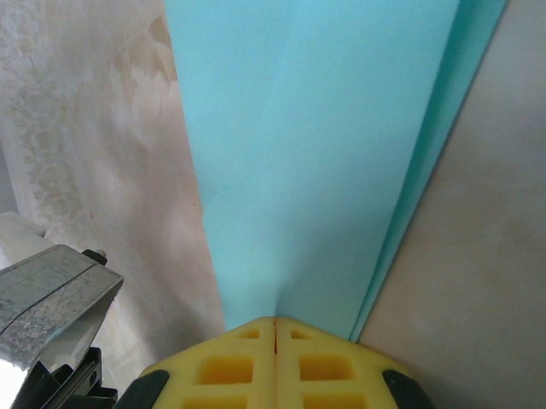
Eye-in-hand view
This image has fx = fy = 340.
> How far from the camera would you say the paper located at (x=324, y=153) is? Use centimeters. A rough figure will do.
7
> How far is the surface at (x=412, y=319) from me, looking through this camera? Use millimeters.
63
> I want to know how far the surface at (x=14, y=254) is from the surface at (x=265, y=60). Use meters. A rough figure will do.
0.09
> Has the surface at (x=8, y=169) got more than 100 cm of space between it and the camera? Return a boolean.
false
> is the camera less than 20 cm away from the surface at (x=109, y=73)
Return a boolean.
true
